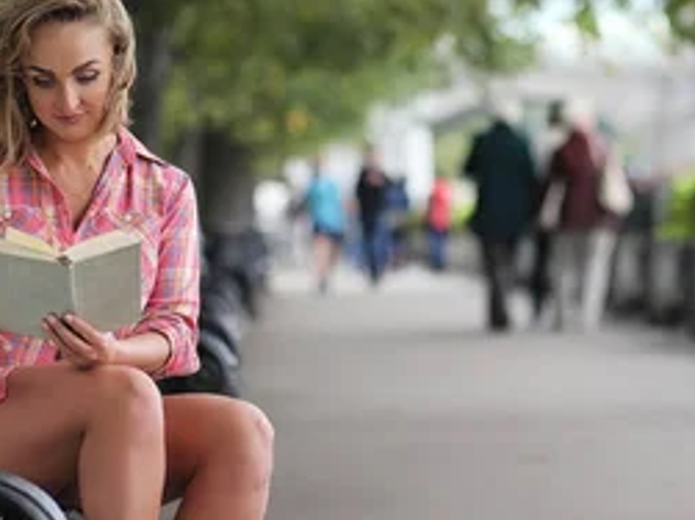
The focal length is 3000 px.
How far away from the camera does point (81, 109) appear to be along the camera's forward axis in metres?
5.80

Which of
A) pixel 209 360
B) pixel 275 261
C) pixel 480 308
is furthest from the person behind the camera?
pixel 275 261

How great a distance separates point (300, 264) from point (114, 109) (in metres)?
61.7

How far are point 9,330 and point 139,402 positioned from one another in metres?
0.29

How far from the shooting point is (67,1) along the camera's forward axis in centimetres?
575

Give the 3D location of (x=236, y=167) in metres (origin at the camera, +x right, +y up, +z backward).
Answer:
(-2.19, 1.83, -59.26)

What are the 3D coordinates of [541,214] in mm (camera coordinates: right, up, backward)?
(1688, 398, -26167)

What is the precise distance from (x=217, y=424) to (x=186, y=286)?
0.33 meters

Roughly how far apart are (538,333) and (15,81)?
66.5ft

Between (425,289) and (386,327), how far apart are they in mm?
16261

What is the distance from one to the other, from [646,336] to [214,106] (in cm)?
2369

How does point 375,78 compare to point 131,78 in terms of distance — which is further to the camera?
point 375,78

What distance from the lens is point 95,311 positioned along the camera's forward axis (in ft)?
17.8

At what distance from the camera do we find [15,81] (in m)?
5.83

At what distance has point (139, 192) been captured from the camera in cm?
596

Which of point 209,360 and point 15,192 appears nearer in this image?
point 15,192

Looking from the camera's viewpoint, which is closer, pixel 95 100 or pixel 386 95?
pixel 95 100

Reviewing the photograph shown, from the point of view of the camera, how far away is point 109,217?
5.87 m

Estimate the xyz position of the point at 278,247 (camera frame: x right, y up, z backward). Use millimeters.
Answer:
(-1699, 305, -73575)

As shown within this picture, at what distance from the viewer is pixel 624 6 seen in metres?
28.6

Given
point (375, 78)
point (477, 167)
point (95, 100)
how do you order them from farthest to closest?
point (375, 78) > point (477, 167) > point (95, 100)

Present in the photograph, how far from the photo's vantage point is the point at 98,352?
5523 millimetres

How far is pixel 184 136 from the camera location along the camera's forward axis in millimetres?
52096
